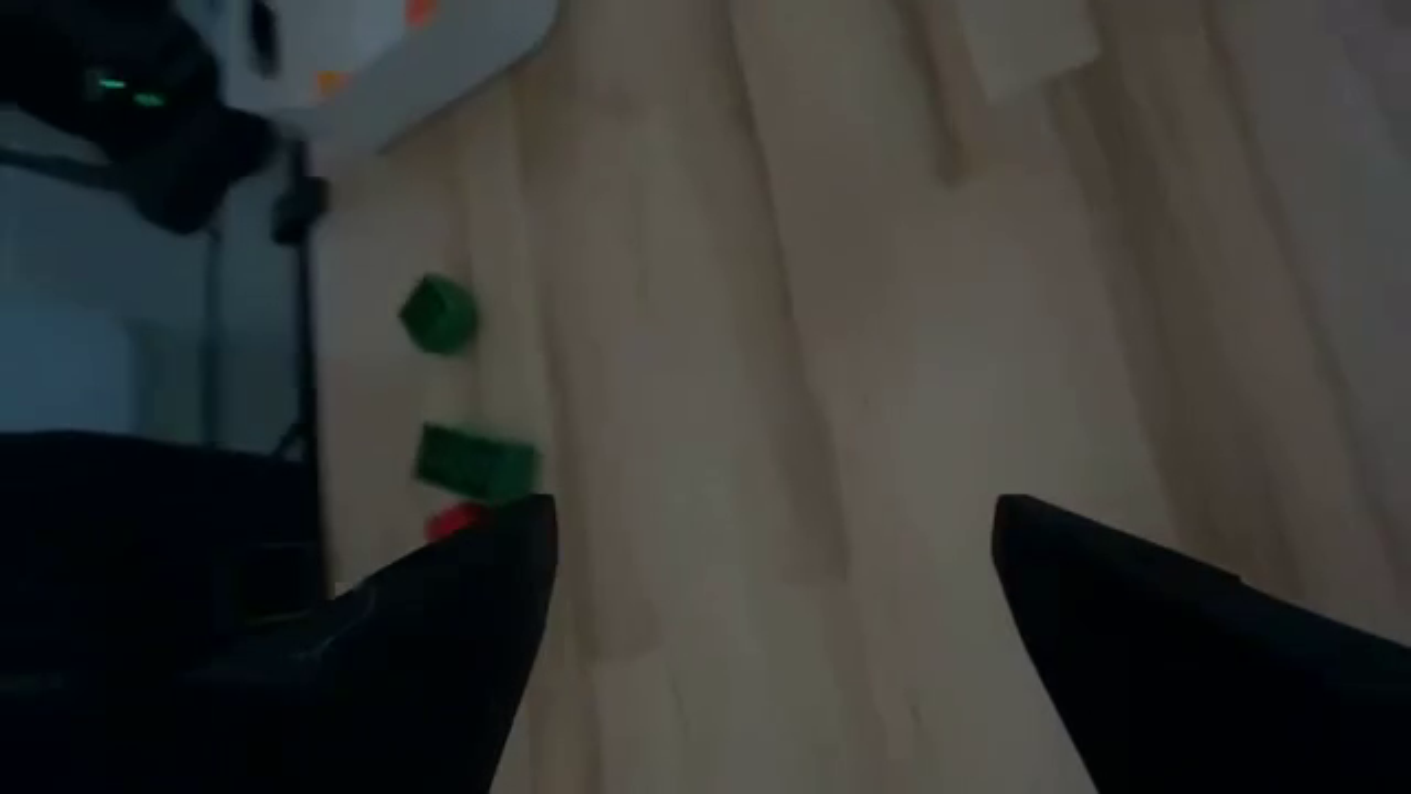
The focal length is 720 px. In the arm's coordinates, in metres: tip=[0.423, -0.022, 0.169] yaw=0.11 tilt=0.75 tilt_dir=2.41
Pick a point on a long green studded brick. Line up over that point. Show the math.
Long green studded brick: at (481, 466)
Spot straight below the gripper: (1000, 524)
Gap right in the image: about -0.233 m
Gap up in the image: about 0.027 m
Image right, in the arm's axes = (cos(yaw), sin(yaw)) = (cos(0.11), sin(0.11)) = (0.994, 0.110)
Image up, in the arm's axes = (-sin(yaw), cos(yaw)) = (-0.110, 0.994)
Move = gap right * image right + gap up * image up = -0.233 * (0.994, 0.110) + 0.027 * (-0.110, 0.994) = (-0.235, 0.001) m
Goal = tip + move = (0.423, -0.022) + (-0.235, 0.001) = (0.188, -0.021) m
Length of the move = sqrt((-0.235)^2 + 0.001^2) = 0.235 m
Already lined up (within 0.02 m)? 0.235 >= 0.02, so no
